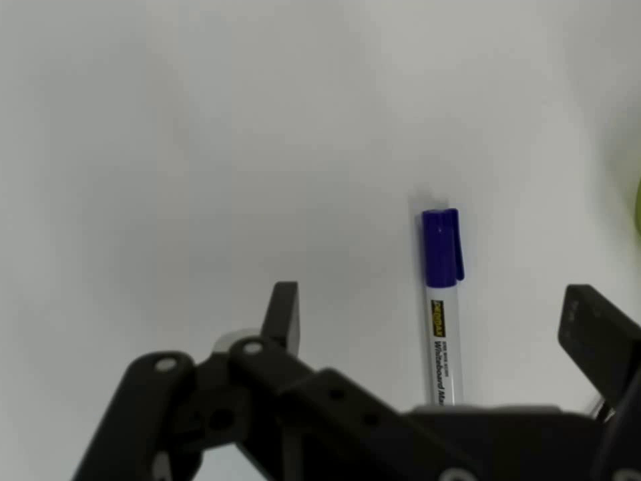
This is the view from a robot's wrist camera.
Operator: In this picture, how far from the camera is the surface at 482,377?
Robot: 0.263 m
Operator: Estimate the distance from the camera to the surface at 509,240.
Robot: 0.250 m
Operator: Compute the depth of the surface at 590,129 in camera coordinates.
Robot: 0.241 m
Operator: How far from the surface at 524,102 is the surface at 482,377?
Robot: 0.145 m
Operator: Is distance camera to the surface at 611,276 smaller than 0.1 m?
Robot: no
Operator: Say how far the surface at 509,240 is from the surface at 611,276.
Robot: 0.061 m
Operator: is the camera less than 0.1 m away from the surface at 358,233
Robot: no
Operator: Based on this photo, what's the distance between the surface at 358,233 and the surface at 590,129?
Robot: 0.127 m
